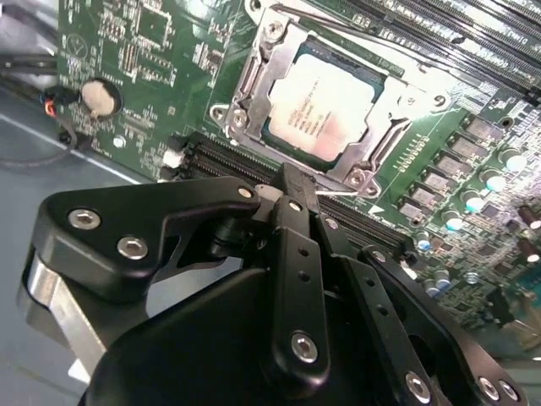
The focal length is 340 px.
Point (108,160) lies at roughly 22 centimeters from the camera.
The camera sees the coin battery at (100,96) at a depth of 19 centimeters.
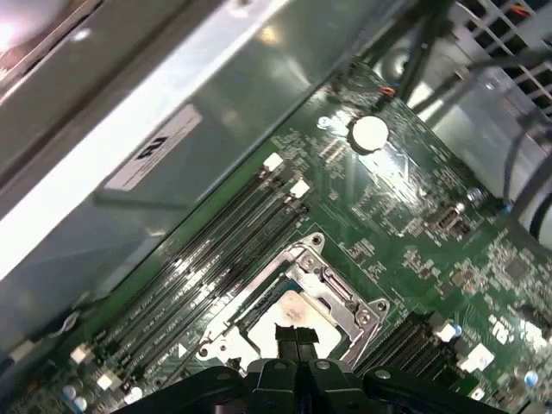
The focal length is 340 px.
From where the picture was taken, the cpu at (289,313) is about 20 centimeters away.
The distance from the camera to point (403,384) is 10 centimeters.
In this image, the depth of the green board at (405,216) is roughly 21 centimeters.
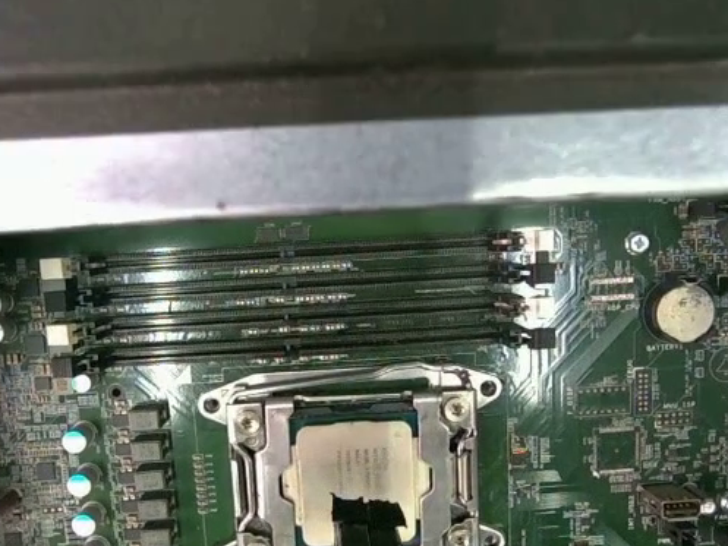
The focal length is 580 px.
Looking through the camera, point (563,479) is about 21 centimeters away.
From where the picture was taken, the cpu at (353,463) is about 19 centimeters away.
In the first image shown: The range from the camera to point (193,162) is 20 centimeters.
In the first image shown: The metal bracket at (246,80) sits 16 centimeters from the camera.
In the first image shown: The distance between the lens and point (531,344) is 18 centimeters.
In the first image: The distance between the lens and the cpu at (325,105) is 16 centimeters.
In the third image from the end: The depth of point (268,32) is 15 centimeters.
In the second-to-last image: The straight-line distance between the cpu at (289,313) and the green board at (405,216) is 9 centimeters.
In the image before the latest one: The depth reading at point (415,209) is 21 centimeters.
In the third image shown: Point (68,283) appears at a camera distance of 17 centimeters.
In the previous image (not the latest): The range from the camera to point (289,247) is 20 centimeters.
